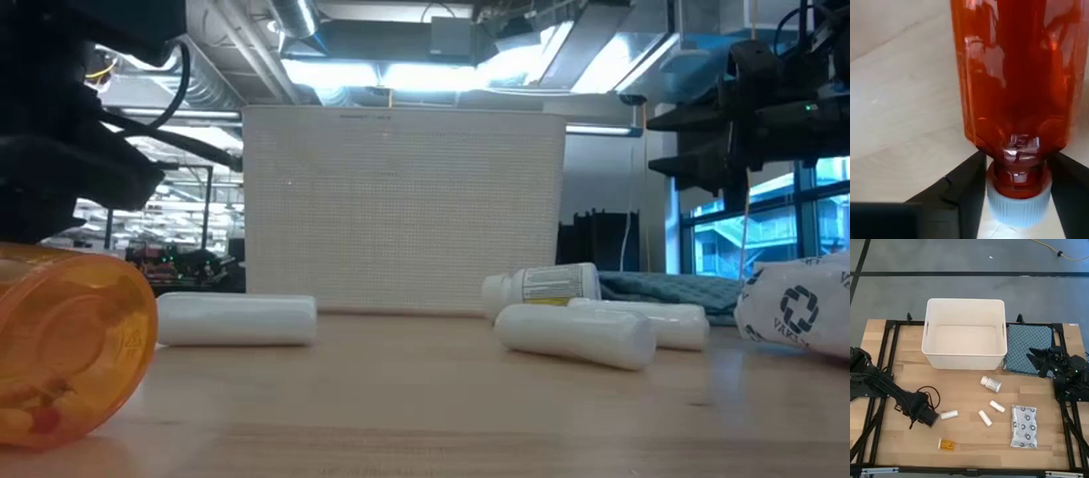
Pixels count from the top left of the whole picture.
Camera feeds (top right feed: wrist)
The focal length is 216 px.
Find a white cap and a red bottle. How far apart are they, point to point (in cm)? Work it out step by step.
White cap: pixel (1019, 207), depth ≈ 8.9 cm
Red bottle: pixel (1021, 79), depth ≈ 6.9 cm
Offset across the image ≈ 4.9 cm
Depth offset = 8.9 - 6.9 = 2.0 cm
Straight-line distance = sqrt(offset across the image^2 + depth offset^2) = sqrt(4.9^2 + 2.0^2) = 5.3 cm
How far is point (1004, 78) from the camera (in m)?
0.070
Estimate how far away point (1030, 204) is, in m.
0.089
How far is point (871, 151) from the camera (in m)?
0.128
